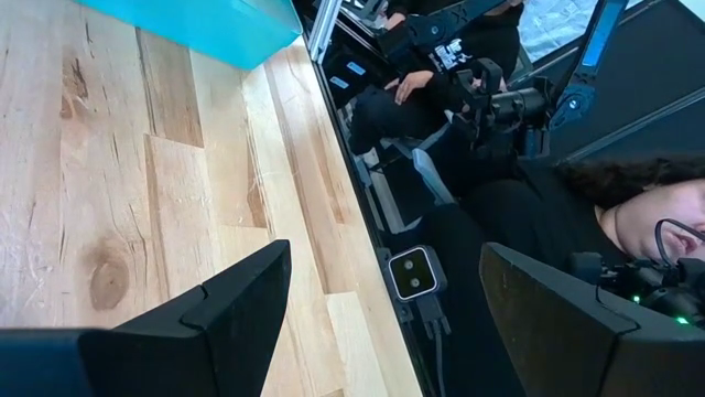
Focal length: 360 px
If I'm looking through this camera, how far away is the spot at (327, 102)? I need it in inches. Round it. Don't use digits.
=> nineteen inches
If I'm looking through this camera, how far away is the spot at (253, 31)? I need it in inches. Round it. Don't use digits.
=> thirteen inches
If I'm looking through this camera, how far away is the spot at (216, 97)? I need it in inches. Round it. Don't use digits.
=> twelve inches
